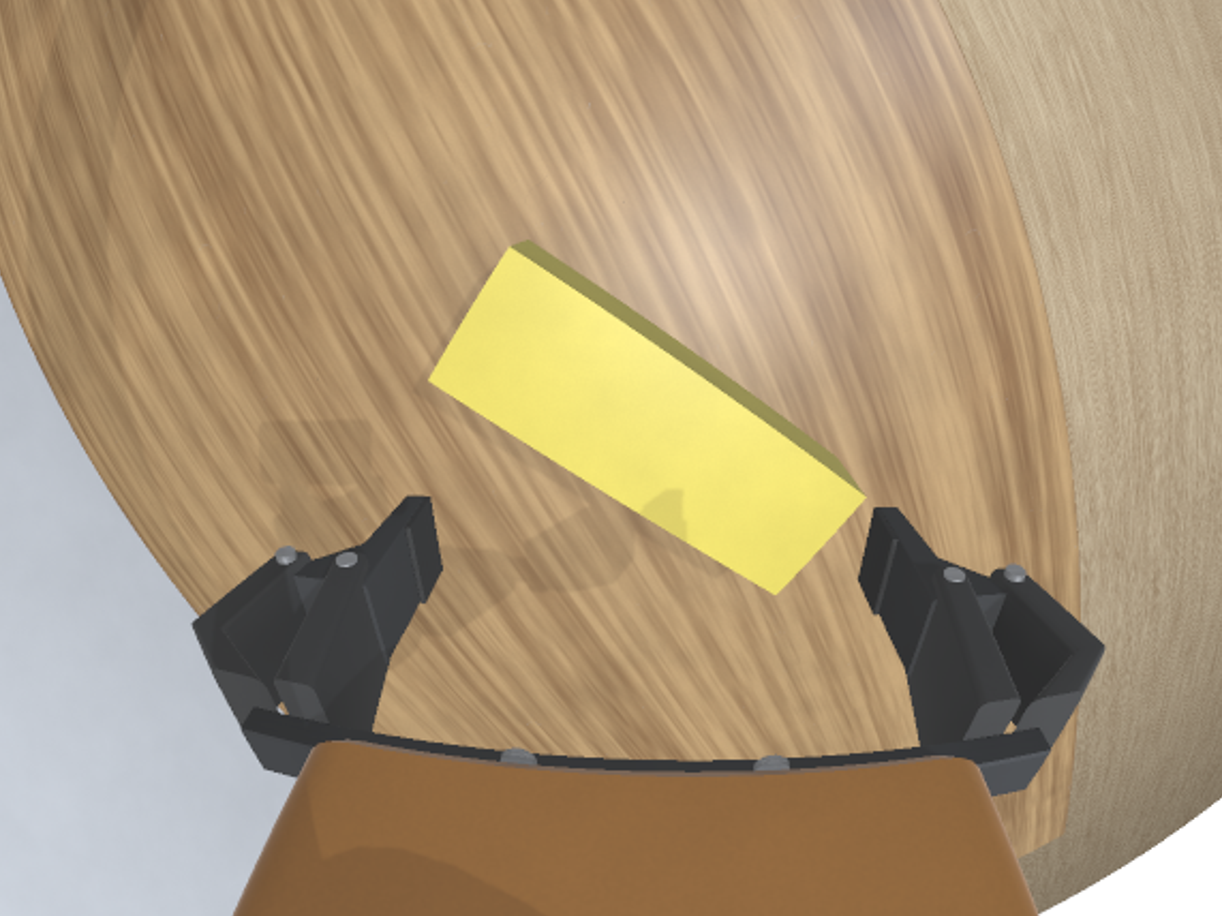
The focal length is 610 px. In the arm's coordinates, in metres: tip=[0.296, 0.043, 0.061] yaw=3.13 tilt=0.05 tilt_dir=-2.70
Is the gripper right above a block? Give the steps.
Block: at (645, 418)
Going straight down, the gripper lands at: (643, 420)
Offset right in the picture ≈ 0.001 m
Offset up in the picture ≈ 0.001 m
Picture right, in the arm's axes = (cos(yaw), sin(yaw)) = (cos(3.13), sin(3.13)) = (-1.000, 0.012)
Picture up, in the arm's axes = (-sin(yaw), cos(yaw)) = (-0.012, -1.000)
Move = offset right · picture right + offset up · picture up = 0.001 · (-1.000, 0.012) + 0.001 · (-0.012, -1.000) = (-0.001, -0.001) m
Goal = tip + move = (0.296, 0.043) + (-0.001, -0.001) = (0.295, 0.042) m
Length of the move = √((-0.001)² + (-0.001)²) = 0.001 m
Lined up (within 0.02 m)? 0.001 < 0.02, so yes
